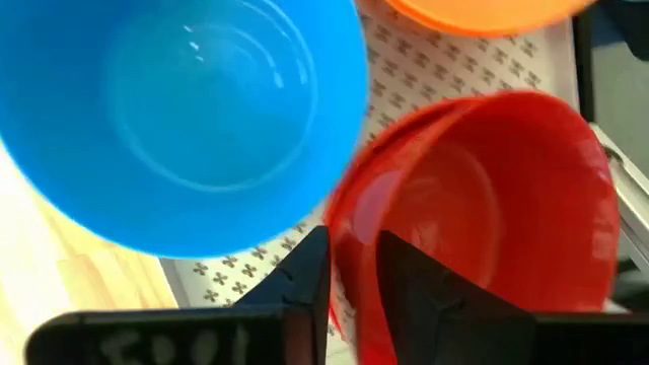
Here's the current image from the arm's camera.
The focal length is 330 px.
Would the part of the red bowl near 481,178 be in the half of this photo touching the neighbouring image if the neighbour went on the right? yes
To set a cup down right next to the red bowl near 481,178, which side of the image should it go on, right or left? right
